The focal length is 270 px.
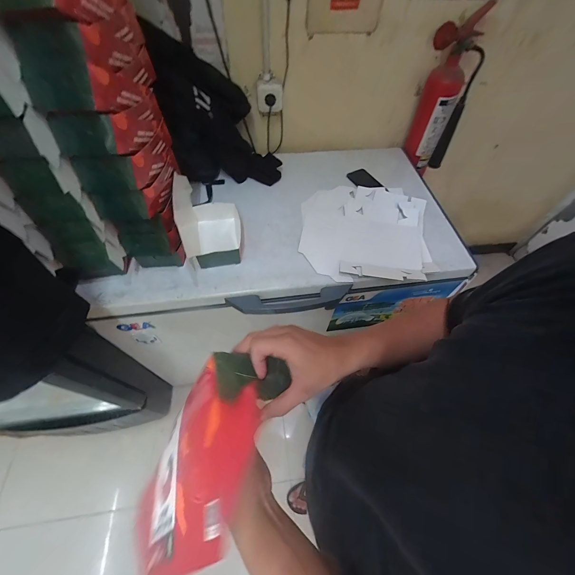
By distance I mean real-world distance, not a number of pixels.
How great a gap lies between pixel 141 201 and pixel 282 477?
118.8 centimetres

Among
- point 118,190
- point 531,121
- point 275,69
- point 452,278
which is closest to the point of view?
point 118,190

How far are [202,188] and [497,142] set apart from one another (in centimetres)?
114.7

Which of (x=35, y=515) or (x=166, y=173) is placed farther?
(x=35, y=515)

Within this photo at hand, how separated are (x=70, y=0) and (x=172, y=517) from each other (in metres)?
0.66

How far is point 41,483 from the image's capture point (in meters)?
1.18

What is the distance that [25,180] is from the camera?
515 mm

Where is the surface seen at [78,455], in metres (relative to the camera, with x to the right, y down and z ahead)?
(-1.016, 0.815, 1.317)

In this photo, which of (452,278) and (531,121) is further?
(531,121)

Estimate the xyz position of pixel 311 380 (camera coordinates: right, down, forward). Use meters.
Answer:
(0.029, 0.110, 0.320)

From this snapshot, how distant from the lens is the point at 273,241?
2.588ft

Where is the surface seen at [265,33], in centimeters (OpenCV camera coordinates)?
(-6.3, -73.4, 78.4)

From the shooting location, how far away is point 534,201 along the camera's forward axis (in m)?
1.38

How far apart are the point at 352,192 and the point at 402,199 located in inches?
6.32

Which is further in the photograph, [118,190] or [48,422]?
[48,422]

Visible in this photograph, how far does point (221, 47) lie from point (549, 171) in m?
1.48

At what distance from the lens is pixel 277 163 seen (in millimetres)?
937

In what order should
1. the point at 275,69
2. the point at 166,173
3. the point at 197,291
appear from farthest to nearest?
the point at 275,69 → the point at 197,291 → the point at 166,173

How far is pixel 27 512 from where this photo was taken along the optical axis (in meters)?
1.10

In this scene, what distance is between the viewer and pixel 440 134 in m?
0.93

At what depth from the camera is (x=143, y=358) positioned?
1.07 m

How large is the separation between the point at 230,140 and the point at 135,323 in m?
0.61

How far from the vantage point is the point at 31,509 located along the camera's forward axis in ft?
3.67
